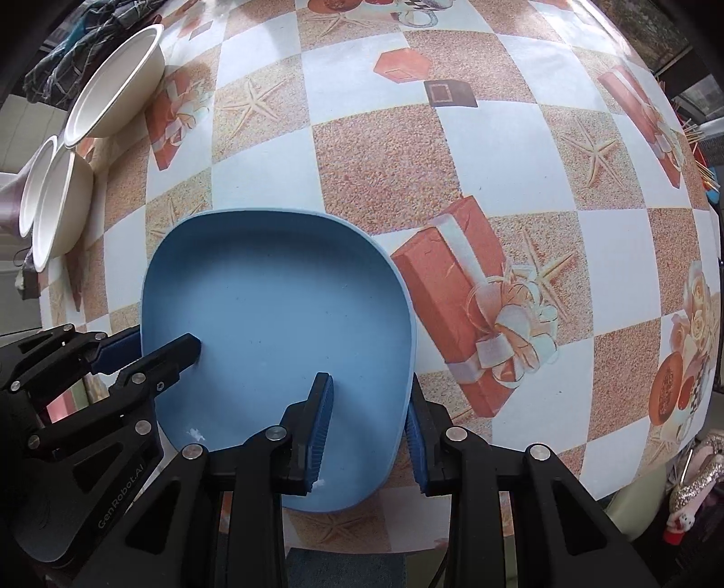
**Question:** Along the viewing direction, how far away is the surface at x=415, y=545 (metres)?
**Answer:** 0.164 m

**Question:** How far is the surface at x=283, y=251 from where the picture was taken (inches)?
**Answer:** 5.3 in

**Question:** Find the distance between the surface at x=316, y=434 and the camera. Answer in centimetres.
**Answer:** 8.3 cm

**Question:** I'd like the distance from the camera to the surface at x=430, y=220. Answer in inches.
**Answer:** 5.5 in

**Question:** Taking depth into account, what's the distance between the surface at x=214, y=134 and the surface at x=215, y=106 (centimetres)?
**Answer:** 3.0 cm

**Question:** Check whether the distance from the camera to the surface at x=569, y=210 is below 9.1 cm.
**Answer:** No

